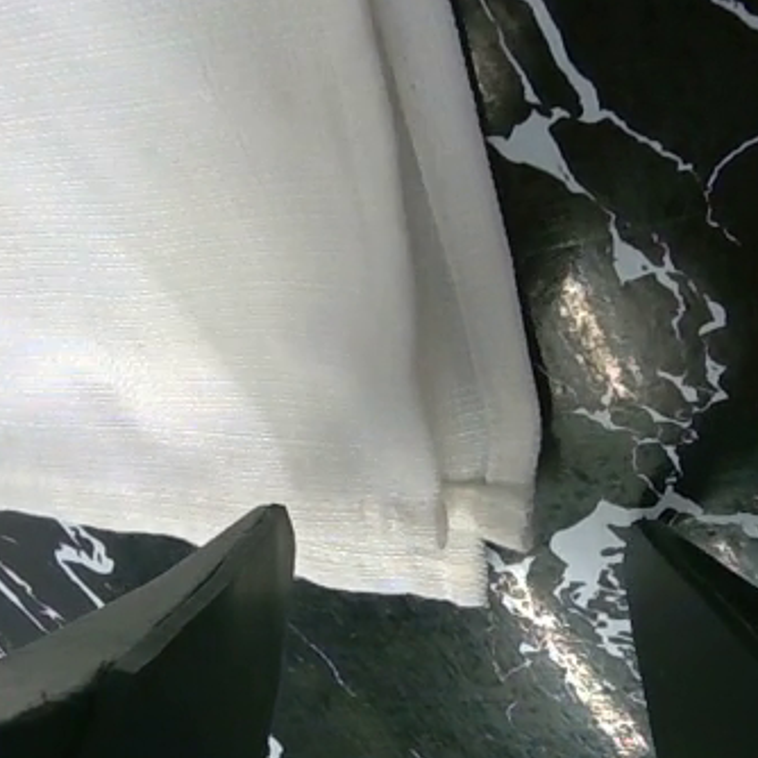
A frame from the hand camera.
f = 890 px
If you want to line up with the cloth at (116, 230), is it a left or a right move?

left

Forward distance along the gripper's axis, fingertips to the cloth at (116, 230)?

37 millimeters

